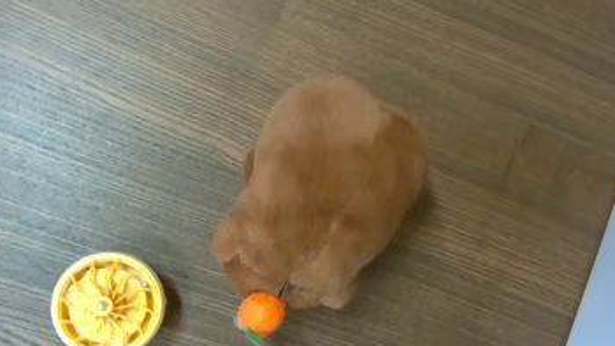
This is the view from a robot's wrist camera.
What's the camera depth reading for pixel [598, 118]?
I'd say 353 mm.
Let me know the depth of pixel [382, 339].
Depth: 309 mm.
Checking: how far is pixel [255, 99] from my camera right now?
327 mm from the camera.
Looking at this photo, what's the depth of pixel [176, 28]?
330 mm.
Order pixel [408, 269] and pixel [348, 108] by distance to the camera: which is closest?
Going with pixel [348, 108].
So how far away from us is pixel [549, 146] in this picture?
Approximately 344 mm.
